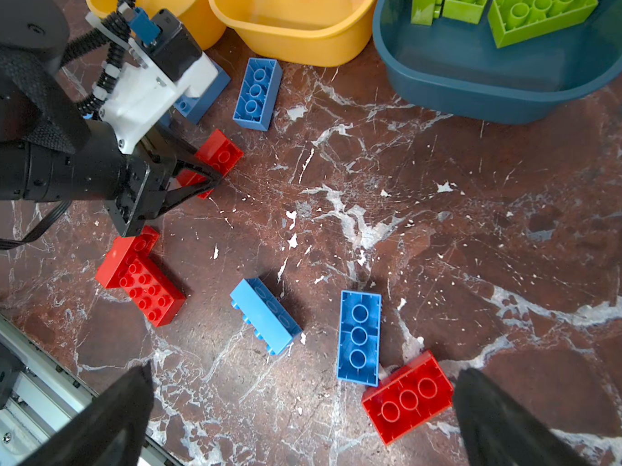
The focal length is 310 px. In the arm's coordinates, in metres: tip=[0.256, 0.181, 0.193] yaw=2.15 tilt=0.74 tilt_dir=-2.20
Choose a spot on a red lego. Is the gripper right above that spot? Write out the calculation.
Red lego: pixel (415, 393)
Going straight down, the gripper lands at: (357, 316)
Gap right in the image: about 0.041 m
Gap up in the image: about -0.049 m
Image right, in the arm's axes = (cos(yaw), sin(yaw)) = (cos(2.15), sin(2.15)) = (-0.547, 0.837)
Image up, in the arm's axes = (-sin(yaw), cos(yaw)) = (-0.837, -0.547)
Move = gap right * image right + gap up * image up = 0.041 * (-0.547, 0.837) + (-0.049) * (-0.837, -0.547) = (0.019, 0.061) m
New position = tip + move = (0.256, 0.181) + (0.019, 0.061) = (0.275, 0.242) m
Length of the move = sqrt(0.019^2 + 0.061^2) = 0.064 m
Lined up (within 0.02 m)? 0.064 >= 0.02, so no
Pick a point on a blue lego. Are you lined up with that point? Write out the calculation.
Blue lego: pixel (260, 88)
Going straight down, the gripper lands at: (357, 316)
Gap right in the image: about -0.087 m
Gap up in the image: about 0.203 m
Image right, in the arm's axes = (cos(yaw), sin(yaw)) = (cos(2.15), sin(2.15)) = (-0.547, 0.837)
Image up, in the arm's axes = (-sin(yaw), cos(yaw)) = (-0.837, -0.547)
Move = gap right * image right + gap up * image up = -0.087 * (-0.547, 0.837) + 0.203 * (-0.837, -0.547) = (-0.122, -0.184) m
New position = tip + move = (0.256, 0.181) + (-0.122, -0.184) = (0.134, -0.003) m
Length of the move = sqrt((-0.122)^2 + (-0.184)^2) = 0.221 m
Lined up (within 0.02 m)? 0.221 >= 0.02, so no
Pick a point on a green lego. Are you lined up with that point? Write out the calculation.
Green lego: pixel (554, 4)
Going straight down, the gripper lands at: (357, 316)
Gap right in the image: about 0.165 m
Gap up in the image: about 0.225 m
Image right, in the arm's axes = (cos(yaw), sin(yaw)) = (cos(2.15), sin(2.15)) = (-0.547, 0.837)
Image up, in the arm's axes = (-sin(yaw), cos(yaw)) = (-0.837, -0.547)
Move = gap right * image right + gap up * image up = 0.165 * (-0.547, 0.837) + 0.225 * (-0.837, -0.547) = (-0.279, 0.015) m
New position = tip + move = (0.256, 0.181) + (-0.279, 0.015) = (-0.023, 0.196) m
Length of the move = sqrt((-0.279)^2 + 0.015^2) = 0.279 m
Lined up (within 0.02 m)? 0.279 >= 0.02, so no
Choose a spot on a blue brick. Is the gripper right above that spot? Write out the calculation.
Blue brick: pixel (275, 325)
Going straight down, the gripper lands at: (357, 316)
Gap right in the image: about -0.066 m
Gap up in the image: about -0.007 m
Image right, in the arm's axes = (cos(yaw), sin(yaw)) = (cos(2.15), sin(2.15)) = (-0.547, 0.837)
Image up, in the arm's axes = (-sin(yaw), cos(yaw)) = (-0.837, -0.547)
Move = gap right * image right + gap up * image up = -0.066 * (-0.547, 0.837) + (-0.007) * (-0.837, -0.547) = (0.042, -0.051) m
New position = tip + move = (0.256, 0.181) + (0.042, -0.051) = (0.298, 0.130) m
Length of the move = sqrt(0.042^2 + (-0.051)^2) = 0.066 m
Lined up (within 0.02 m)? 0.066 >= 0.02, so no
